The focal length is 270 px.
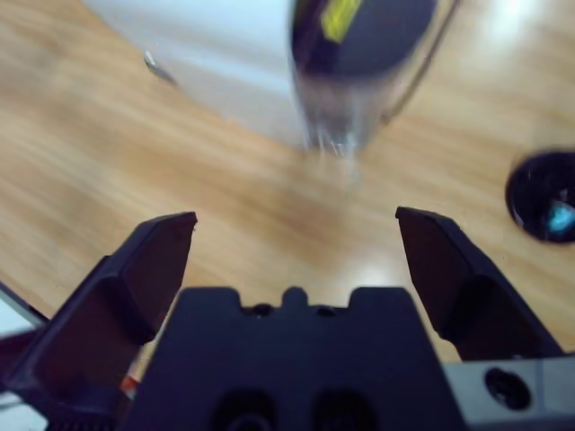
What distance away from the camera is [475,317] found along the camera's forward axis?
0.076m

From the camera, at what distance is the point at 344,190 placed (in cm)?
33.1

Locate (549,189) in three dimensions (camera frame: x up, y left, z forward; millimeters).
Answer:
(41, -277, 285)

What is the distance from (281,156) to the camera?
346 millimetres

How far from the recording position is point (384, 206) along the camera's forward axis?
322mm

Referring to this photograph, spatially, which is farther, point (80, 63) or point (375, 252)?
point (80, 63)

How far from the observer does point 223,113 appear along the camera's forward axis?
34.9cm

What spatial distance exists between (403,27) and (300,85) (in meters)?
0.074

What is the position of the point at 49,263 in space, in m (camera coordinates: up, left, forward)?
(-0.053, 0.365, 0.390)

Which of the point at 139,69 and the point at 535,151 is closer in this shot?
the point at 535,151

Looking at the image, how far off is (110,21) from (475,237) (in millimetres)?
428

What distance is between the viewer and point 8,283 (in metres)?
0.402

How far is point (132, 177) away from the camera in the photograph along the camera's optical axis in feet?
1.235

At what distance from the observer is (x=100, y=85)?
1.293ft

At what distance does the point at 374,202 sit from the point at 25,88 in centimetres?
58.2

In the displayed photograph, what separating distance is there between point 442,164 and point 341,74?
207 millimetres

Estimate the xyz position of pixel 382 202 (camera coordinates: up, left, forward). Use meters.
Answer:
(0.031, -0.106, 0.323)

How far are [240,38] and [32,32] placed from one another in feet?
1.726

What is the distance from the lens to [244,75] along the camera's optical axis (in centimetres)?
20.8

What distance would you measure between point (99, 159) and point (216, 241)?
21.9cm

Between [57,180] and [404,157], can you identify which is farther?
[57,180]
